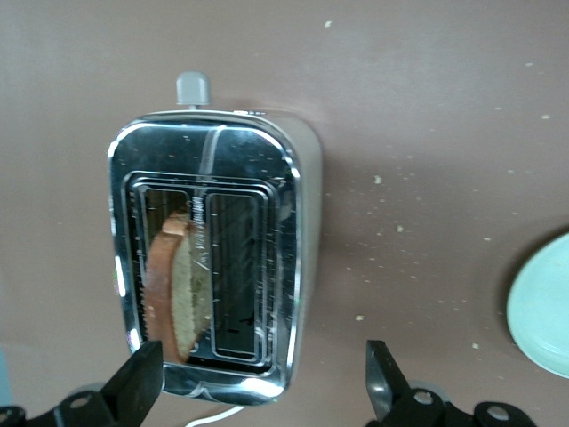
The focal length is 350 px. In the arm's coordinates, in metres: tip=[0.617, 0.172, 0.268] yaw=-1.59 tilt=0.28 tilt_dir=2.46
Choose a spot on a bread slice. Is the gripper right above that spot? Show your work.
Bread slice: at (176, 284)
Spot straight below the gripper: (295, 263)
Gap right in the image: about -0.077 m
Gap up in the image: about -0.004 m
Image right, in the arm's axes = (cos(yaw), sin(yaw)) = (cos(-1.59), sin(-1.59)) = (-0.019, -1.000)
Image up, in the arm's axes = (-sin(yaw), cos(yaw)) = (1.000, -0.019)
Move = gap right * image right + gap up * image up = -0.077 * (-0.019, -1.000) + (-0.004) * (1.000, -0.019) = (-0.003, 0.077) m
New position = tip + move = (0.617, 0.172) + (-0.003, 0.077) = (0.614, 0.249) m
Distance to move = sqrt((-0.003)^2 + 0.077^2) = 0.077 m
Lined up (within 0.02 m)? 0.077 >= 0.02, so no
